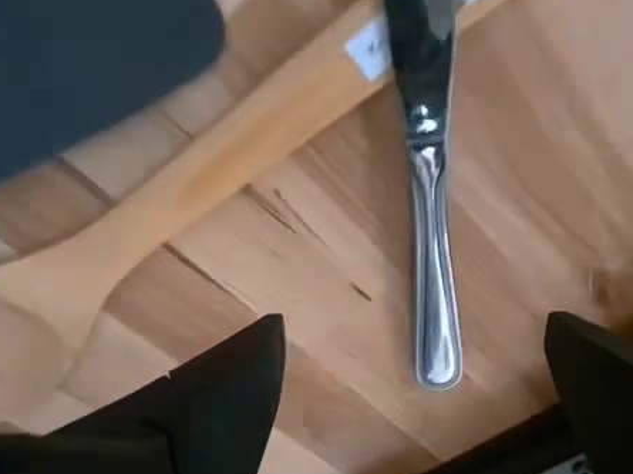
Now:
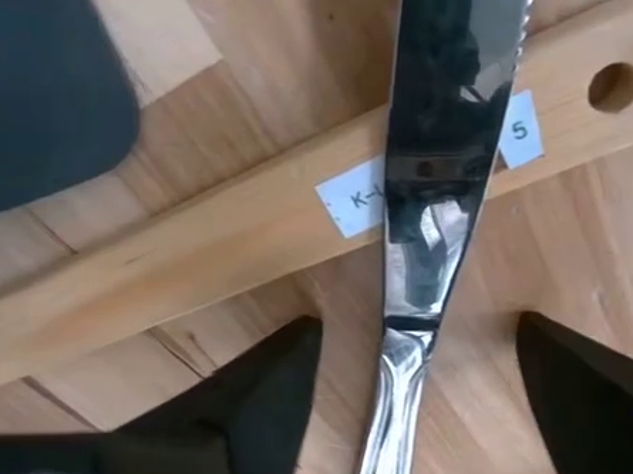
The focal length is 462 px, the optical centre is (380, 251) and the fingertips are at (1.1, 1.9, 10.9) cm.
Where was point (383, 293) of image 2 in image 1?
[403, 127]
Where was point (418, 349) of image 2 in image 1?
[435, 160]
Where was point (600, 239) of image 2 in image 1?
[553, 58]
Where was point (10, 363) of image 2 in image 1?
[160, 232]
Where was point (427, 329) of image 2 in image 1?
[437, 143]
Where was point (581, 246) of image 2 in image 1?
[539, 66]
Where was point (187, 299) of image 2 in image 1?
[270, 153]
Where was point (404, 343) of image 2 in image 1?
[425, 160]
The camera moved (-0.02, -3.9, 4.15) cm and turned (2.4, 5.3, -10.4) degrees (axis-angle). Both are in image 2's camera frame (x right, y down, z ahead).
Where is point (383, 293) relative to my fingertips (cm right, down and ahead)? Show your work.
Match in image 1: (403, 127)
Lens distortion: small
Without the rotation = (403, 127) rotated by (-2.4, -5.3, 10.4) degrees = (380, 150)
Shift in y = 150 − 293 = -143 px
Pixels from centre = 150 − 251 = -101 px
Depth = (focal length × move down − pixels from centre × move ahead) ÷ shift = (462 × (-3.9) − (-101) × 4.15) ÷ (-143) = (-1801.8 − (-419.15)) ÷ (-143) = -1382.65 ÷ (-143) = 9.7 cm
Right of the camera = (x − centre x) × depth ÷ focal length = (383 − 380) × 9.7 ÷ 462 = 0.1 cm
Down from the camera = (y − centre y) × depth ÷ focal length = (293 − 251) × 9.7 ÷ 462 = 0.9 cm
Offset = (right, down, depth) − fingertips = (0.1, 0.9, 9.7) − (1.1, 1.9, 10.9) = (-1.0, -1.0, -1.2) cm
If I closed now, would that point be between the fingertips? maybe
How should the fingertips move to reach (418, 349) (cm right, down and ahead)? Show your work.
Match in image 1: (435, 160)
Lens distortion: small
Without the rotation = (435, 160) rotated by (-2.4, -5.3, 10.4) degrees = (406, 188)
Shift in y = 188 − 349 = -161 px
Pixels from centre = 188 − 251 = -63 px
Depth = (focal length × move down − pixels from centre × move ahead) ÷ shift = (462 × (-3.9) − (-63) × 4.15) ÷ (-161) = (-1801.8 − (-261.45)) ÷ (-161) = -1540.35 ÷ (-161) = 9.6 cm
Right of the camera = (x − centre x) × depth ÷ focal length = (418 − 380) × 9.6 ÷ 462 = 0.8 cm
Down from the camera = (y − centre y) × depth ÷ focal length = (349 − 251) × 9.6 ÷ 462 = 2.0 cm
Offset = (right, down, depth) − fingertips = (0.8, 2.0, 9.6) − (1.1, 1.9, 10.9) = (-0.3, 0.1, -1.3) cm
If I closed now, would that point be between the fingertips? yes
